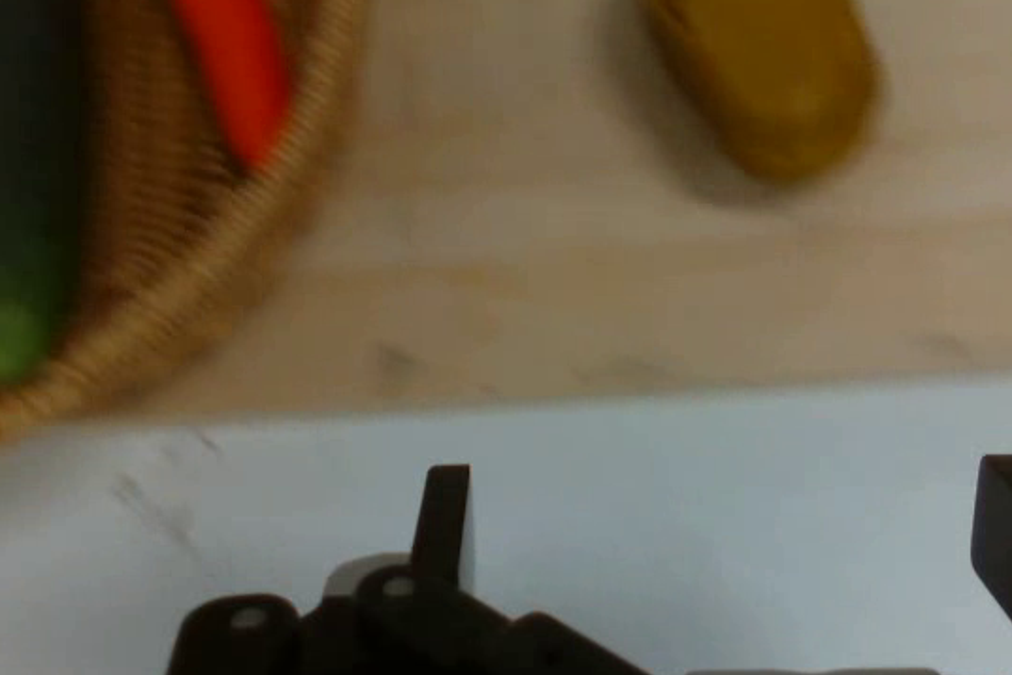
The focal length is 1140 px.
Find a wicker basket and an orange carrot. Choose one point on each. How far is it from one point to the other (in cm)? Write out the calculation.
Wicker basket: at (193, 270), depth: about 32.2 cm
Orange carrot: at (225, 25), depth: about 36.3 cm
Difference in the image plane: about 8.1 cm
Depth difference = 36.3 - 32.2 = 4.1 cm
Straight-line distance = sqrt(difference in the image plane^2 + depth difference^2) = sqrt(8.1^2 + 4.1^2) = 9.1 cm
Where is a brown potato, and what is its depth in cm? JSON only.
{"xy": [758, 38], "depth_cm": 32.5}
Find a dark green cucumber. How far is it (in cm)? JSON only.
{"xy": [6, 161], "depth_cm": 33.0}
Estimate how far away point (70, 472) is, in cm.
36.0
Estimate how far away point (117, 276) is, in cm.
36.8
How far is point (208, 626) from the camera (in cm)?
12.8
